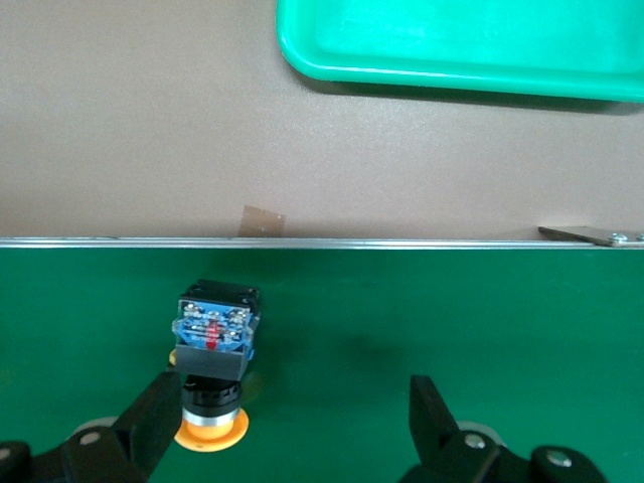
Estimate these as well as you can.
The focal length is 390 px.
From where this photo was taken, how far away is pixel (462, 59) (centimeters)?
24.6 cm.
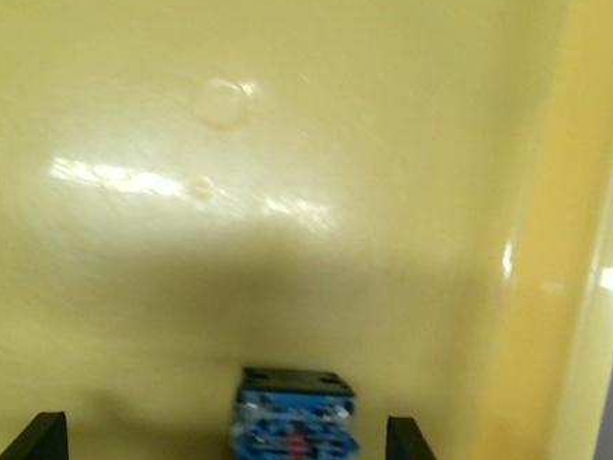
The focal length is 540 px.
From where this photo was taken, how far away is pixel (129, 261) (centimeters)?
17.5 cm.
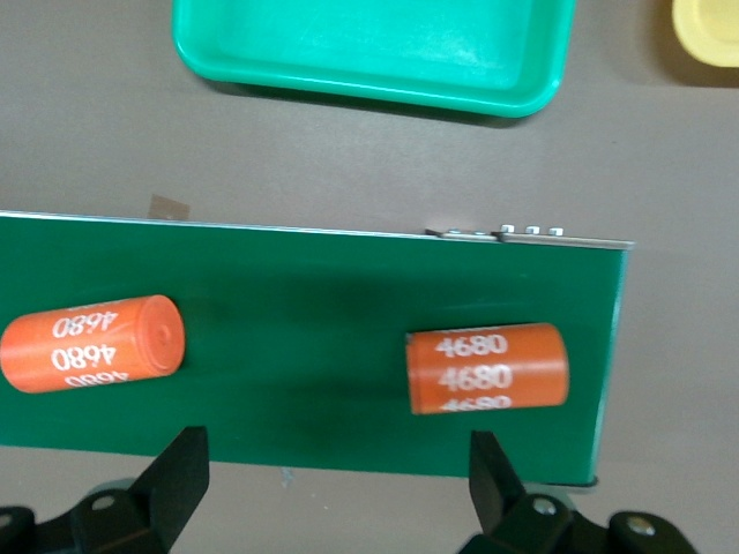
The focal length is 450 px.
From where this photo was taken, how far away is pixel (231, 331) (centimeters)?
27.0 cm.
